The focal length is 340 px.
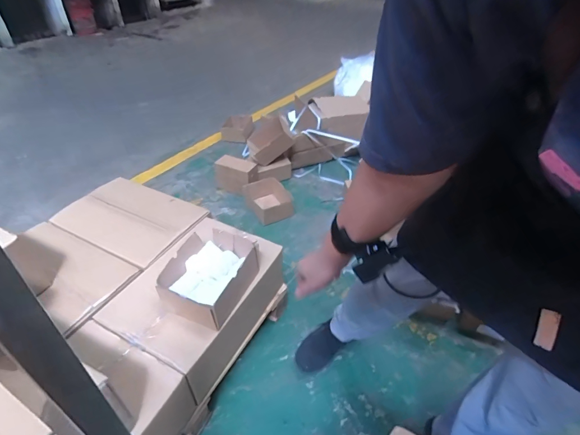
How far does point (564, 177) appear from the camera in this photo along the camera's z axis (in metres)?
0.208

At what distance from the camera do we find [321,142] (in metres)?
1.637

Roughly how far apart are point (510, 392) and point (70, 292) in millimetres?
896

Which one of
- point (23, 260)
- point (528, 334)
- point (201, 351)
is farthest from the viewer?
point (23, 260)

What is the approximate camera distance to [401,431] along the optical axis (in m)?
0.441

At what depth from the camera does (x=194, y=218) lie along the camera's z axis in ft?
3.249

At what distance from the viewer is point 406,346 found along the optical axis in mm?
1020

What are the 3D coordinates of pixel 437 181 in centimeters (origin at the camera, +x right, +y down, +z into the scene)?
(15.8, -3.8, 36.1)

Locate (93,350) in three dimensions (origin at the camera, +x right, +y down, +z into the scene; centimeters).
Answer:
(-39.7, 26.9, 68.2)

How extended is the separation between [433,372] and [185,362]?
2.306ft

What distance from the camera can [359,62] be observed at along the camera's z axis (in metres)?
2.055

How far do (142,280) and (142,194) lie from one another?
13.68 inches

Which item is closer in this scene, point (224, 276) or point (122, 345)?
point (122, 345)

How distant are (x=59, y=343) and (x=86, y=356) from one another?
0.531 m

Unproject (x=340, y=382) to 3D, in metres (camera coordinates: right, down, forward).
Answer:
(0.140, 0.454, 0.931)

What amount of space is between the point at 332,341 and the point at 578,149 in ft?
2.989

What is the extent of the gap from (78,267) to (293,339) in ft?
2.014

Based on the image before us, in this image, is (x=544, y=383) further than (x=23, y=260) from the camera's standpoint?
No

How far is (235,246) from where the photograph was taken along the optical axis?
859 millimetres

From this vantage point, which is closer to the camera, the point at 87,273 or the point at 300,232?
the point at 87,273

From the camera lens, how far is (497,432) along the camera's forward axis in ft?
1.957

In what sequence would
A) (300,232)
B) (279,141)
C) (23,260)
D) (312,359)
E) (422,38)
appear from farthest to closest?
(279,141) → (300,232) → (312,359) → (23,260) → (422,38)

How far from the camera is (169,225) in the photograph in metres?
1.015
